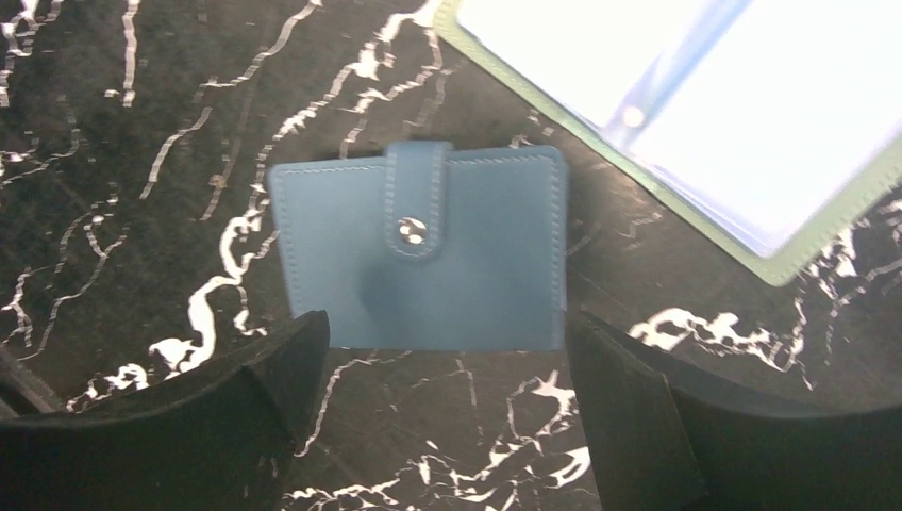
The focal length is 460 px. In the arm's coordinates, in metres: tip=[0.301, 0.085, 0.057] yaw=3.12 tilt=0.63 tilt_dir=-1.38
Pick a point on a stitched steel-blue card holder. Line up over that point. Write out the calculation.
Stitched steel-blue card holder: pixel (421, 228)
Spot straight below the gripper: (454, 297)
Gap right in the picture ≈ -0.011 m
Gap up in the picture ≈ 0.026 m
Picture right, in the arm's axes = (cos(yaw), sin(yaw)) = (cos(3.12), sin(3.12)) = (-1.000, 0.022)
Picture up, in the arm's axes = (-sin(yaw), cos(yaw)) = (-0.022, -1.000)
Move = gap right · picture right + gap up · picture up = -0.011 · (-1.000, 0.022) + 0.026 · (-0.022, -1.000) = (0.010, -0.026) m
New position = tip + move = (0.301, 0.085) + (0.010, -0.026) = (0.311, 0.059) m
Distance to move = √(0.010² + (-0.026)²) = 0.028 m
Lined up to begin with (within 0.02 m)? 0.028 ≥ 0.02, so no
